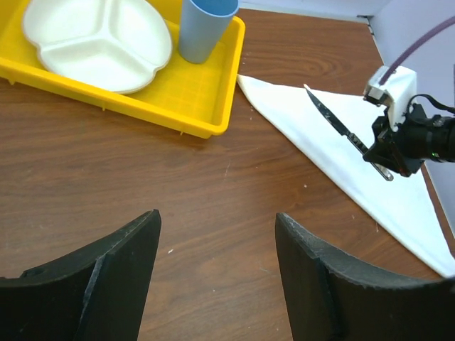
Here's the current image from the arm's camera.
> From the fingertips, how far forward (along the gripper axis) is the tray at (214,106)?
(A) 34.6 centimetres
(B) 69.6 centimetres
A
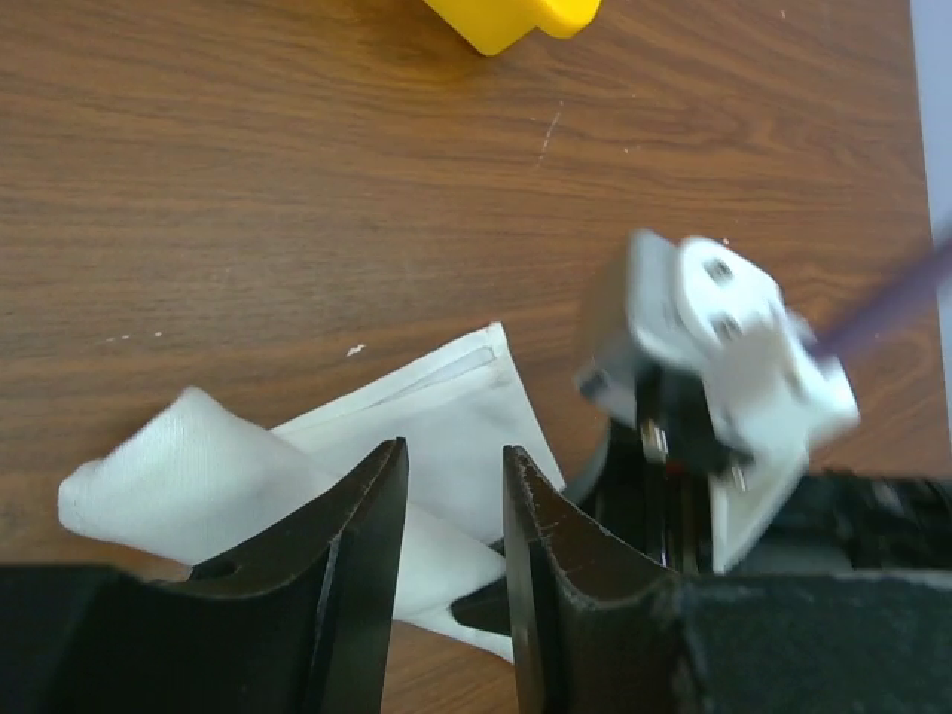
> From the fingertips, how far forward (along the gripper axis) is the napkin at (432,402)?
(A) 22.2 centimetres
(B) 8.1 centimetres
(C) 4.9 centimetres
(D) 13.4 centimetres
B
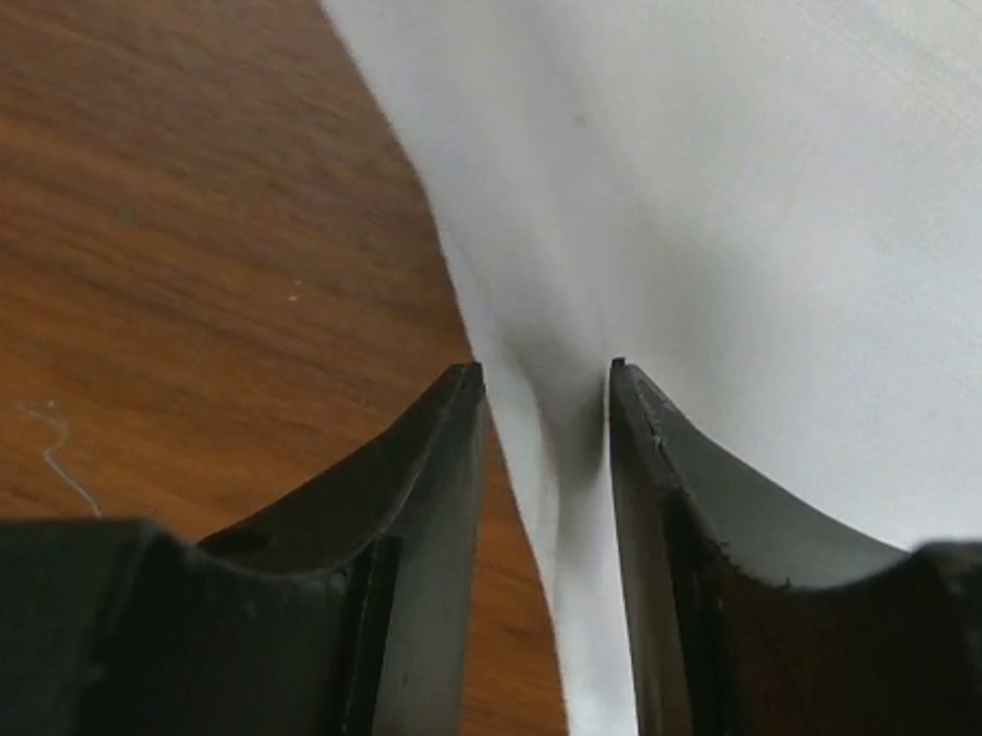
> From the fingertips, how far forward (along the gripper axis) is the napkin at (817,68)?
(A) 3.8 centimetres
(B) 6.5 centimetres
A
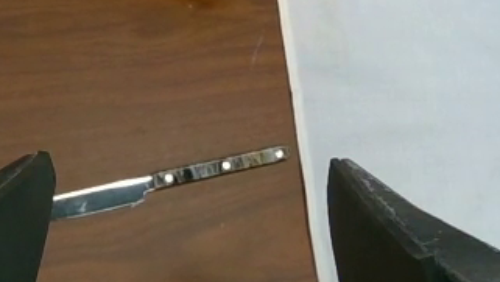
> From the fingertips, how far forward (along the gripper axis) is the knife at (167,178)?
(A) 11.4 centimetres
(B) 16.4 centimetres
B
